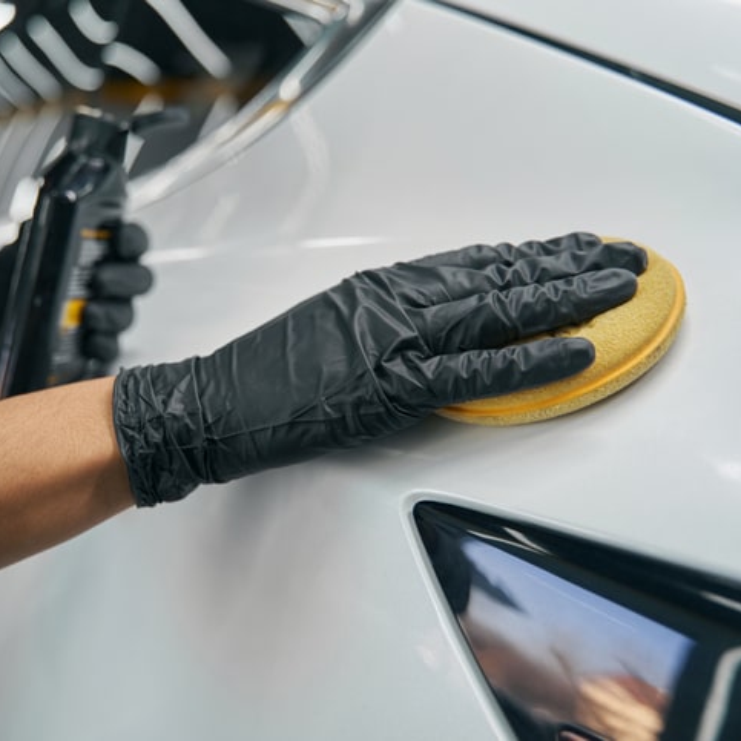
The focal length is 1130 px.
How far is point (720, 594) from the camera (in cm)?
37.9
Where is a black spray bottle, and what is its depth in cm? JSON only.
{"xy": [65, 253], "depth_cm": 64.3}
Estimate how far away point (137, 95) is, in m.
0.761
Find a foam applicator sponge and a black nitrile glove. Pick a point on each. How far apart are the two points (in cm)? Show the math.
Foam applicator sponge: at (614, 359), depth ≈ 43.3 cm
Black nitrile glove: at (367, 359), depth ≈ 45.9 cm
Gap across the image ≈ 9.1 cm
Depth gap = 45.9 − 43.3 = 2.6 cm
Distance = √(gap across the image² + depth gap²) = √(9.1² + 2.6²) = 9.5 cm
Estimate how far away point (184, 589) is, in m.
0.519
